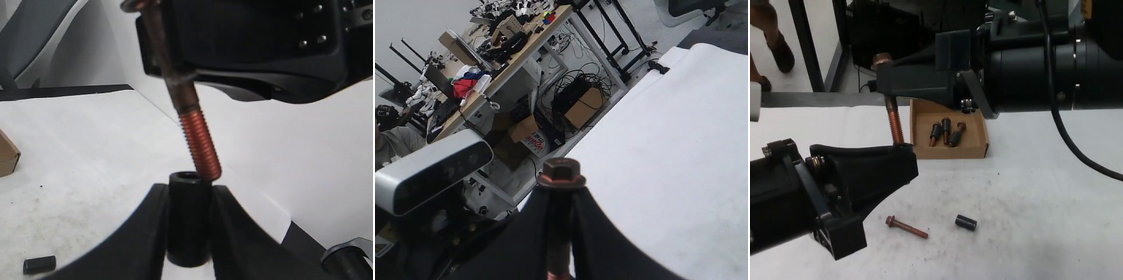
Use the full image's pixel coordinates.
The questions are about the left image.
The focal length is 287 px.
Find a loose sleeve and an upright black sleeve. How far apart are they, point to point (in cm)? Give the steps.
Loose sleeve: at (40, 264), depth: about 34.9 cm
Upright black sleeve: at (189, 224), depth: about 10.5 cm
Difference across the image: about 21.9 cm
Depth difference = 34.9 - 10.5 = 24.4 cm
Straight-line distance = sqrt(difference across the image^2 + depth difference^2) = sqrt(21.9^2 + 24.4^2) = 32.8 cm
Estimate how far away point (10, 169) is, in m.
0.443
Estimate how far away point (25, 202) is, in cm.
42.4
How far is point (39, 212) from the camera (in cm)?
42.2
